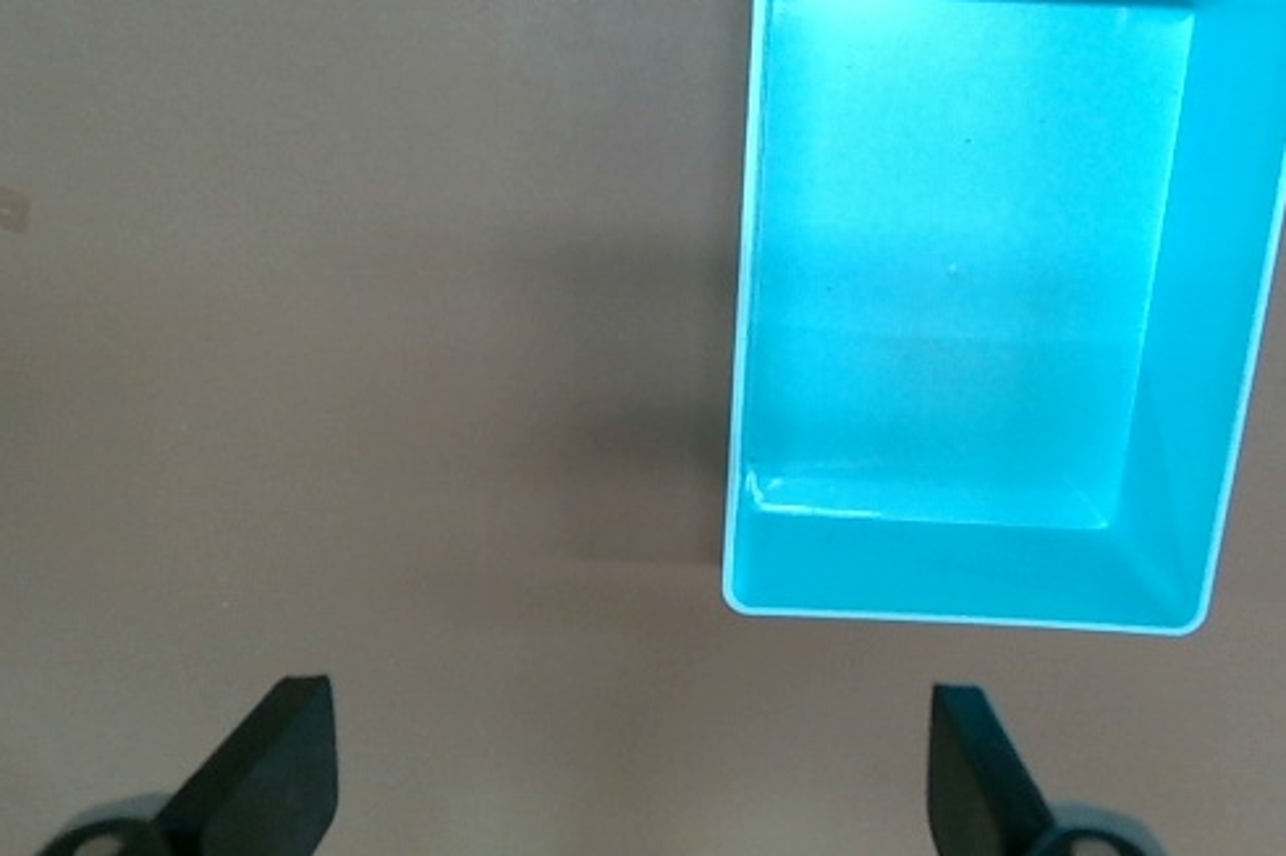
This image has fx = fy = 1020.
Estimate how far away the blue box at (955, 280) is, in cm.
50.4
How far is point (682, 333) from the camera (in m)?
0.57
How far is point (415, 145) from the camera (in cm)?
55.0
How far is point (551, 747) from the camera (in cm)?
64.1
